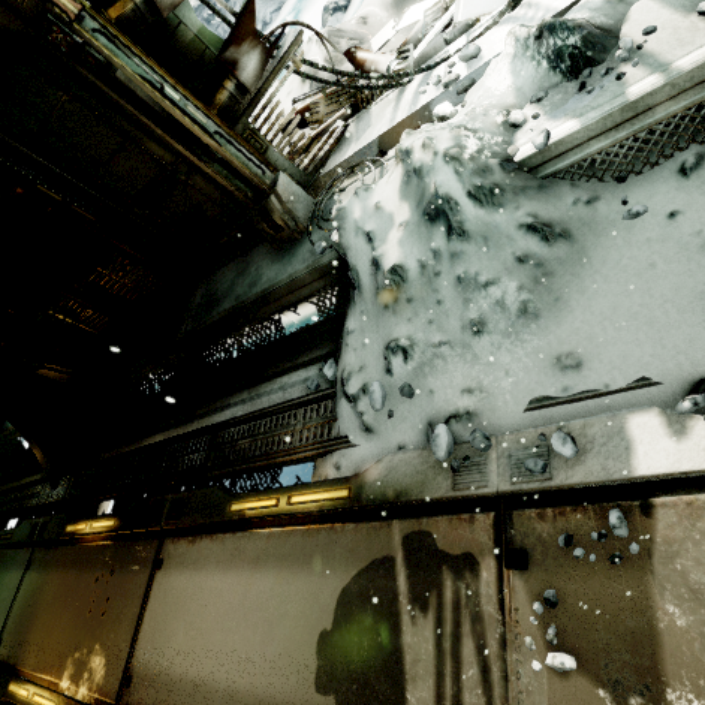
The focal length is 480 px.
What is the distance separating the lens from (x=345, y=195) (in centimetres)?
425

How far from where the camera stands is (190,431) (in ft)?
17.1

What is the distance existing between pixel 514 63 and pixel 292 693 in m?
4.29

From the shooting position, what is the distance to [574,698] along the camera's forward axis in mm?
1918

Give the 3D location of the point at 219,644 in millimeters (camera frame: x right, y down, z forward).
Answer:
(-981, 2173, 3537)

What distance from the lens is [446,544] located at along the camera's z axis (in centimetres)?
263

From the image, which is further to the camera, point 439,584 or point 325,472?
point 325,472

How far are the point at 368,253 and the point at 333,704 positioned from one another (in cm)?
289

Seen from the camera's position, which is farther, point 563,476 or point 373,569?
point 373,569

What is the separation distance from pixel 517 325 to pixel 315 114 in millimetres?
4015

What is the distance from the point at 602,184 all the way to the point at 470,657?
2669 mm

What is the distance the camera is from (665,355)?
7.34 feet

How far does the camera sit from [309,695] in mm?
2816

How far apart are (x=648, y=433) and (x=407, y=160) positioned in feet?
7.61

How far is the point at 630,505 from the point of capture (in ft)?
6.85

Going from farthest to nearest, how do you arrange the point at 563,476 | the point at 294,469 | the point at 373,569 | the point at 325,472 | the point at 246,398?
1. the point at 294,469
2. the point at 246,398
3. the point at 325,472
4. the point at 373,569
5. the point at 563,476

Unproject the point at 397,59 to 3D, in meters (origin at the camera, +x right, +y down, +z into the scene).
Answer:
(0.46, -2.88, 4.82)

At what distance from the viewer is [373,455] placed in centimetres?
328

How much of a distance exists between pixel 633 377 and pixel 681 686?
51.0 inches

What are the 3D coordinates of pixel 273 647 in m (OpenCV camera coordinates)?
(-0.52, 1.98, 3.17)

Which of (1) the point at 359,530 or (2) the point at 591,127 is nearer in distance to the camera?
(2) the point at 591,127

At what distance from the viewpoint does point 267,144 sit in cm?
444

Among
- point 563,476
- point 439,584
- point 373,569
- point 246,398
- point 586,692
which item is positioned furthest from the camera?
point 246,398
